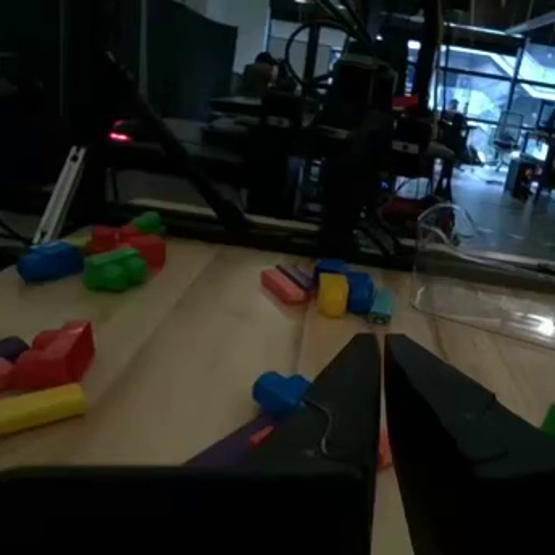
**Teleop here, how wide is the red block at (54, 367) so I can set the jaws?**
roughly 5.7 cm

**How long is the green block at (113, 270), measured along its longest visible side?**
roughly 6.5 cm

